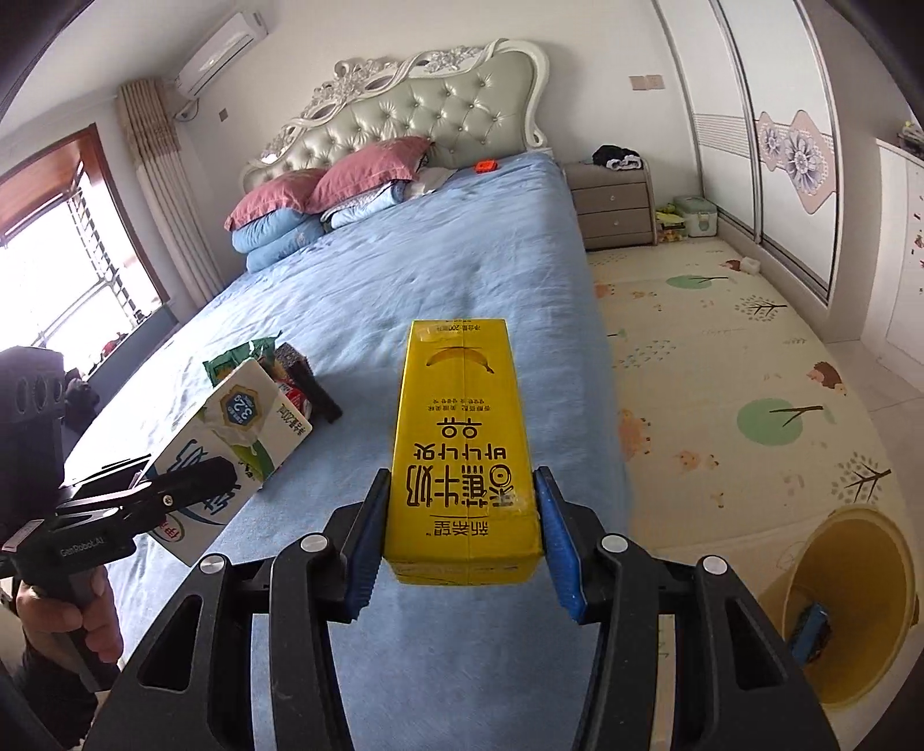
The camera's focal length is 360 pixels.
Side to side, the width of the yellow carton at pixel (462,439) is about 1.8 inches.
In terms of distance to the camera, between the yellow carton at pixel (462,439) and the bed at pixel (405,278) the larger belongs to the bed.
